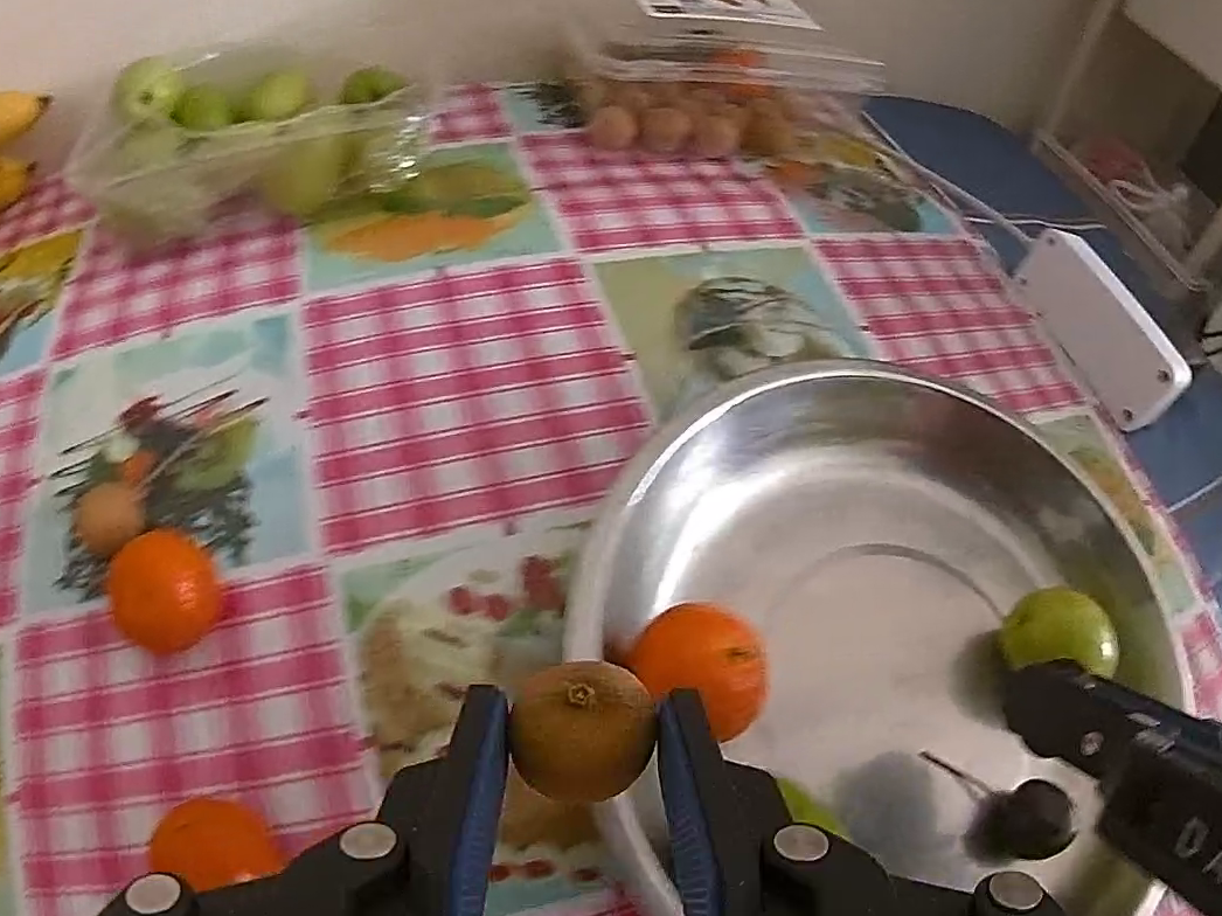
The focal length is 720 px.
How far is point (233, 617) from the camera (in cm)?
21.0
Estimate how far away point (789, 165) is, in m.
0.377
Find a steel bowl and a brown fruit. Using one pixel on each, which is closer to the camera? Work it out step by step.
Steel bowl: at (856, 508), depth ≈ 25.2 cm
Brown fruit: at (584, 724), depth ≈ 11.6 cm
Comparison: 11.6 < 25.2
Closer: brown fruit
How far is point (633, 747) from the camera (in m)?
0.117
